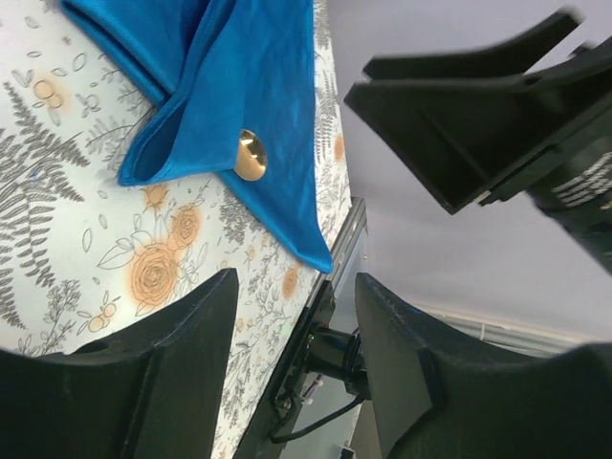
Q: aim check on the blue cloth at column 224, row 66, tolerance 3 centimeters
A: No
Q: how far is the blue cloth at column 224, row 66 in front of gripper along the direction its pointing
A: 18.1 centimeters
